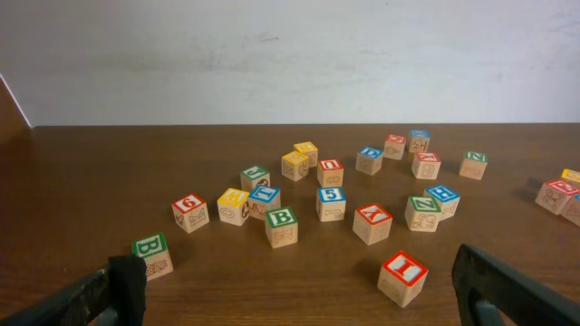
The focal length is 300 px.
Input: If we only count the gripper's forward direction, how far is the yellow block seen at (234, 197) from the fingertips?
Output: 23.1 centimeters
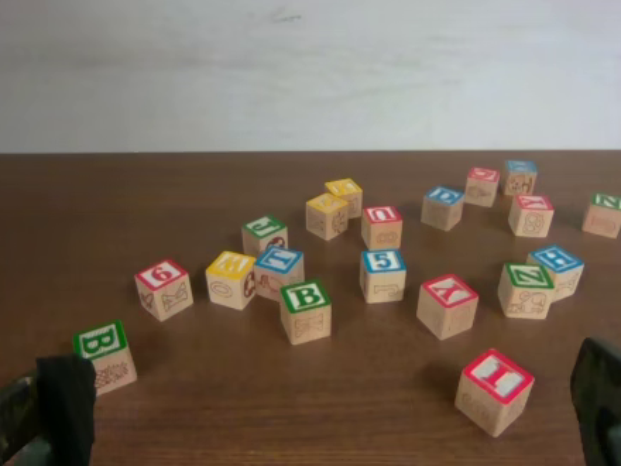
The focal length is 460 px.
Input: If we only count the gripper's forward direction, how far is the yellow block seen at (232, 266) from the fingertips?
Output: 23.1 centimeters
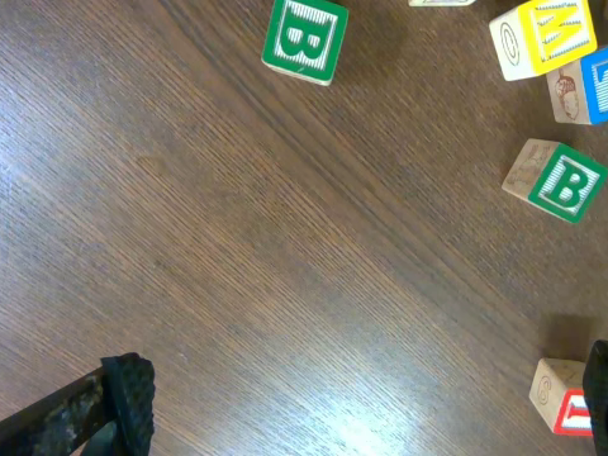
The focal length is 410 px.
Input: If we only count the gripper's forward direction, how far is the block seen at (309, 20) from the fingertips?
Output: 11.7 centimeters
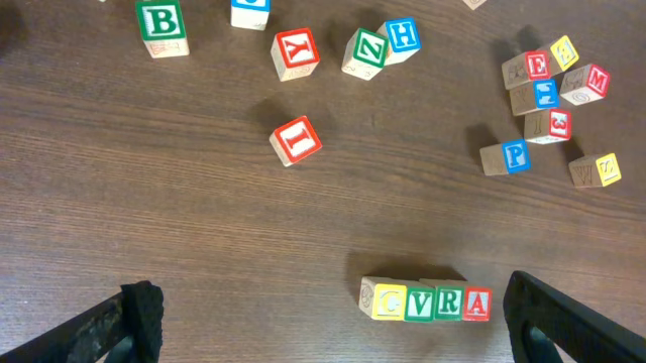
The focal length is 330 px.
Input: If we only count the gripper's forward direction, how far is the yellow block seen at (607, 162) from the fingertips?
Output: 26.5 centimeters
